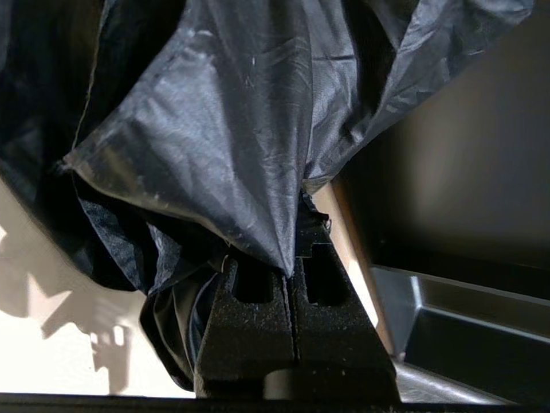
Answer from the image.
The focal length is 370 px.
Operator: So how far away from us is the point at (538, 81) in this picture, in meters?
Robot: 0.331 m, roughly.
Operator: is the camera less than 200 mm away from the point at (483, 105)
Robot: No
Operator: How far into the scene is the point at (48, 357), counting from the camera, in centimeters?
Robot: That's 18.2 cm.
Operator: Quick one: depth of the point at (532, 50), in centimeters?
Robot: Maybe 31.8 cm.
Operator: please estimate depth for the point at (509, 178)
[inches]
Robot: It's 16.0 in away.
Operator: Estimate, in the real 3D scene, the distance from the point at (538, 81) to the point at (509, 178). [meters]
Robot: Around 0.109 m, point to point.
